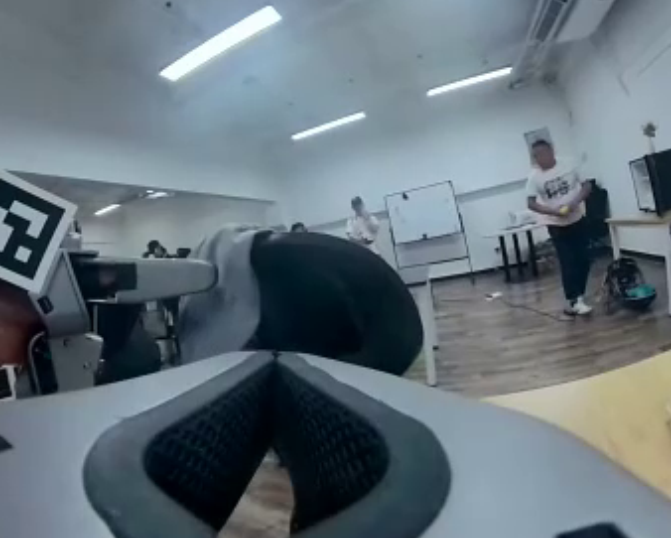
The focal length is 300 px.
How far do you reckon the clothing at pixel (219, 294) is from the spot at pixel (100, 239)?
5667 millimeters

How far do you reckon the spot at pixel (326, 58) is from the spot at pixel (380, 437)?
4397 millimeters

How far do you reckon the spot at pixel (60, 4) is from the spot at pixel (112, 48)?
816 millimeters

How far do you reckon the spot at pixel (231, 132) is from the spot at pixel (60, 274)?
5384 millimeters

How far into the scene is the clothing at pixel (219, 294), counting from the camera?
279 millimeters

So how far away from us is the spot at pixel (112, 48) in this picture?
2192 millimeters

